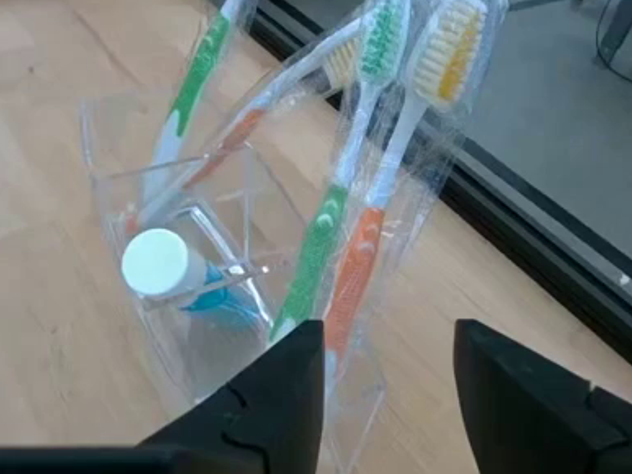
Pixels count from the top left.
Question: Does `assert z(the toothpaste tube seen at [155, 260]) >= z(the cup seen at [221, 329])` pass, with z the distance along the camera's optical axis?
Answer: No.

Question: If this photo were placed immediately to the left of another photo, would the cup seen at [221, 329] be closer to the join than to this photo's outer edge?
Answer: No.

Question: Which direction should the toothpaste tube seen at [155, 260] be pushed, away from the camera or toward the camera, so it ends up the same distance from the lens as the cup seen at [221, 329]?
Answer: Away from the camera.

